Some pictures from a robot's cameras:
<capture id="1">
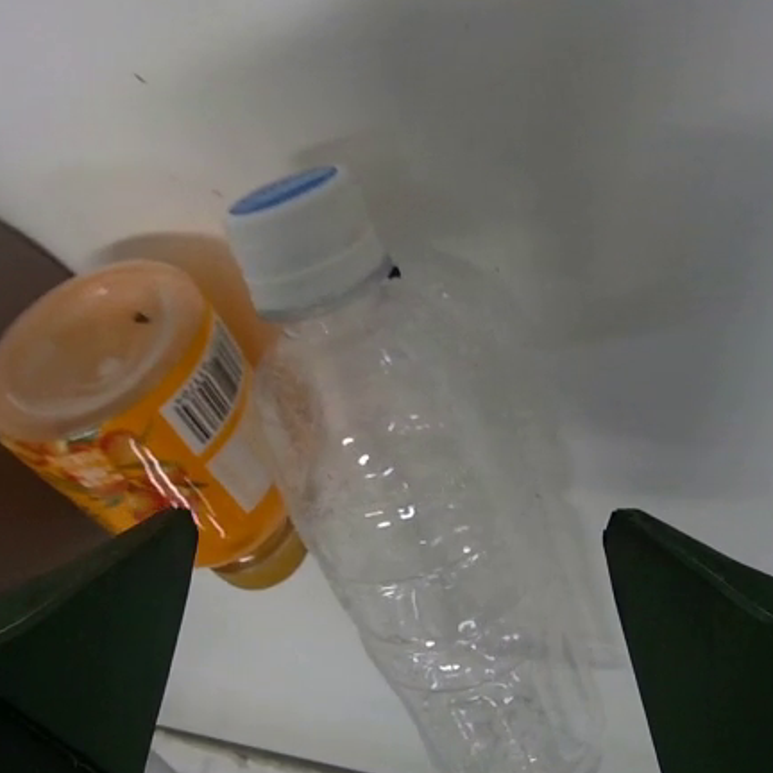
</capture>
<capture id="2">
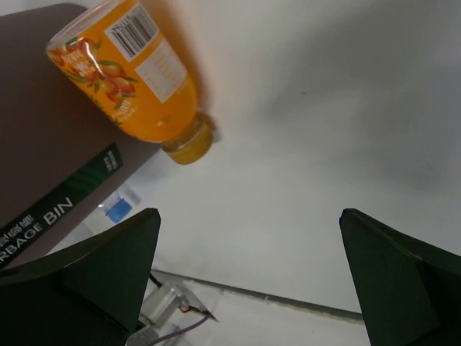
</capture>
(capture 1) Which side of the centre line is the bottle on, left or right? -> left
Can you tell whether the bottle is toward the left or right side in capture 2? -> left
